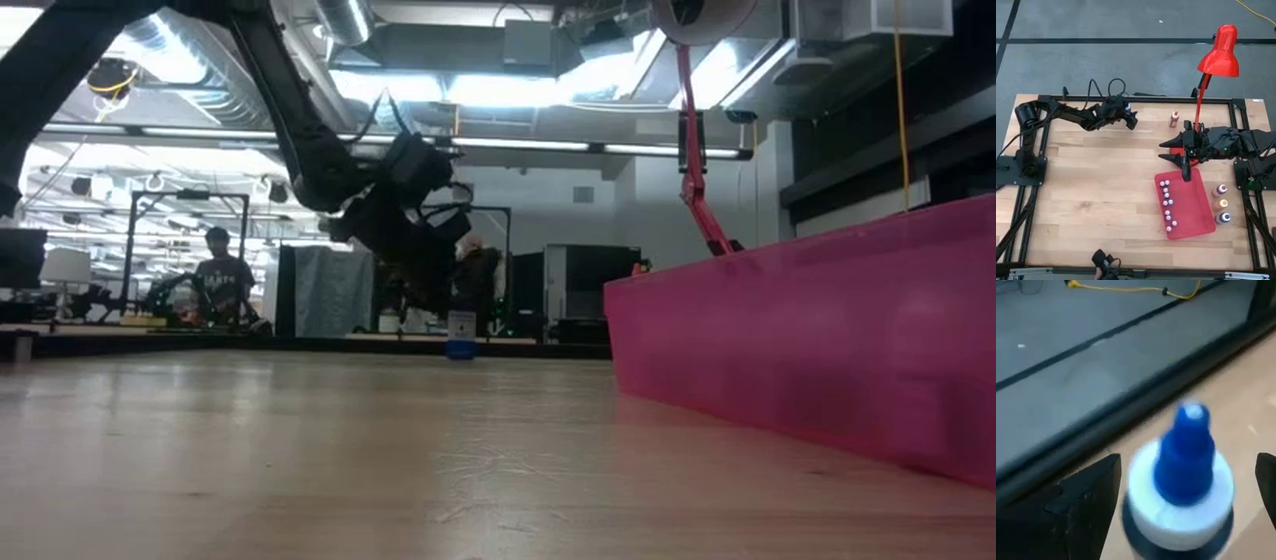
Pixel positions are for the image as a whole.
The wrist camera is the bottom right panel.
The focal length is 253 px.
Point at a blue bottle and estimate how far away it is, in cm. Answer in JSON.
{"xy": [1183, 477], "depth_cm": 5.3}
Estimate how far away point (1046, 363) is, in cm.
142.6
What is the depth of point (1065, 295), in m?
1.940
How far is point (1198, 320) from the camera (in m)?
1.786
